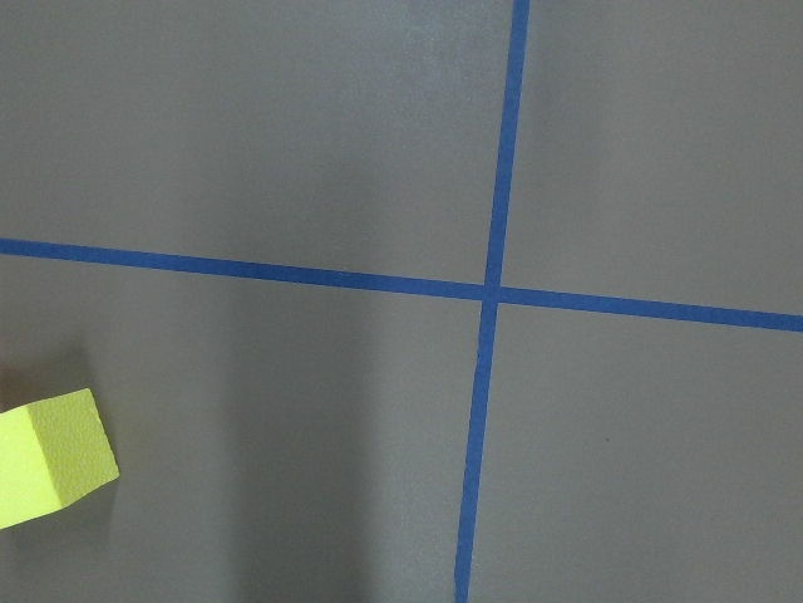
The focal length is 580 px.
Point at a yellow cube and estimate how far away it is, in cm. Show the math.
Position in the image: (50, 459)
Edges: (28, 403), (63, 509)
Size in the image = √((63 - 28)² + (509 - 403)²) = 112 px
Actual size ≈ 6.1 cm
Distance = focal length · actual size / size in the image = 580 · 6.1 / 112 = 31.6 cm
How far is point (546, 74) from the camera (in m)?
0.361
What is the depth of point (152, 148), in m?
0.370
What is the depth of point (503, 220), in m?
0.363
